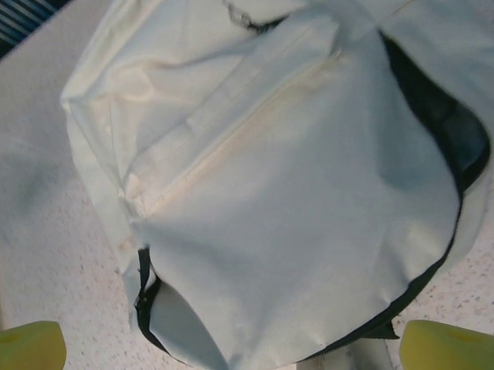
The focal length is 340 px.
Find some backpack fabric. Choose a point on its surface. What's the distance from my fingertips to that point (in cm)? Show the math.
Where the fingertips would meet: at (231, 338), depth ≈ 9.3 cm
Backpack fabric: at (282, 156), depth ≈ 25.4 cm
Ahead = object depth - fingertip depth = 25.4 - 9.3 = 16.1 cm
Right of the fingertips ≈ 4.0 cm
Down from the fingertips ≈ -7.6 cm
Total distance = sqrt(ahead^2 + right^2 + down^2) = sqrt(16.1^2 + 4.0^2 + (-7.6)^2) = 18.2 cm
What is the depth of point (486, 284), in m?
0.231
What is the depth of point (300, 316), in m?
0.193
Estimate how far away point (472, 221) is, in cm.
23.1
